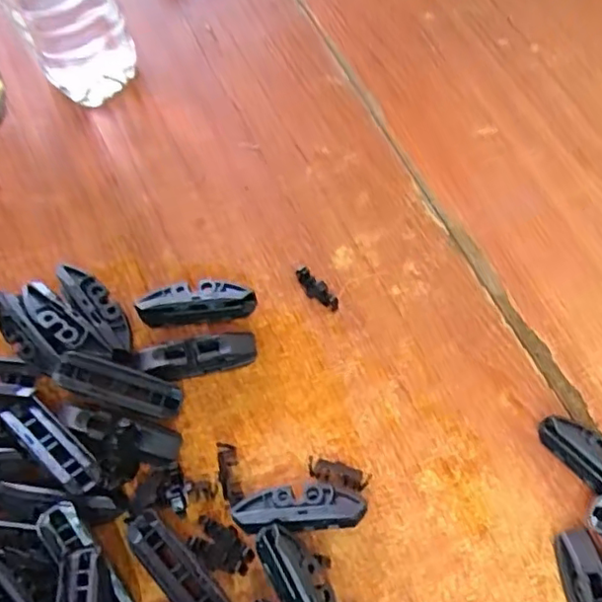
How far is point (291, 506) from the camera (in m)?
0.324
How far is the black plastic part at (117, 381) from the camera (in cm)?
35.5
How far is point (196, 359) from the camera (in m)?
0.356
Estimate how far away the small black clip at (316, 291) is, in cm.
38.5
